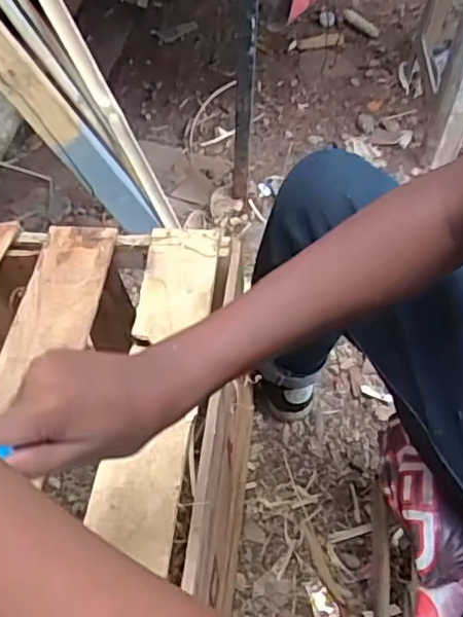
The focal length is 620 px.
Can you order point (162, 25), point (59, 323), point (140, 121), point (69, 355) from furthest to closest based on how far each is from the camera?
1. point (162, 25)
2. point (140, 121)
3. point (59, 323)
4. point (69, 355)

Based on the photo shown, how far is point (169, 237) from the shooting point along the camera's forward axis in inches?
29.89

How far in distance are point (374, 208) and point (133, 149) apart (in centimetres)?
70.6

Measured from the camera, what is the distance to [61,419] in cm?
37.3

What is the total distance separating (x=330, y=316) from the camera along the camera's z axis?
1.456ft

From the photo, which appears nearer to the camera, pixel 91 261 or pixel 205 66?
pixel 91 261

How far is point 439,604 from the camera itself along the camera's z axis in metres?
0.567

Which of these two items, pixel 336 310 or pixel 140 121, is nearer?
pixel 336 310

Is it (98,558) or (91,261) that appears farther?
(91,261)

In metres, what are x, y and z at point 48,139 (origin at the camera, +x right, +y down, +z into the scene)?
(-0.278, -0.258, 0.979)

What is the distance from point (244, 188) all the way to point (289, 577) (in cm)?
74.2

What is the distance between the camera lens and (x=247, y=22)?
0.996 m

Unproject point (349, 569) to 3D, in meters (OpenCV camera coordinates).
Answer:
(0.165, 0.365, 0.856)

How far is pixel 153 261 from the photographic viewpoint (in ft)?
2.449

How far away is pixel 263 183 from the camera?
1323mm

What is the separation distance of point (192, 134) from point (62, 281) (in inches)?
32.20

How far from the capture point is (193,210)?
1.306m

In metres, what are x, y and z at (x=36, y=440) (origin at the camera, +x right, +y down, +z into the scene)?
(-0.114, 0.078, 0.373)

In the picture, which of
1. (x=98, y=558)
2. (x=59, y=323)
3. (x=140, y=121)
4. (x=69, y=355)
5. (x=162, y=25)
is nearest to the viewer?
(x=98, y=558)

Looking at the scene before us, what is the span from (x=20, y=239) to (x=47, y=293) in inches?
4.79

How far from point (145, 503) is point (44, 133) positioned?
626 mm

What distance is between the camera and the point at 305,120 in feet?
4.874

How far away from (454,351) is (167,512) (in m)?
0.303
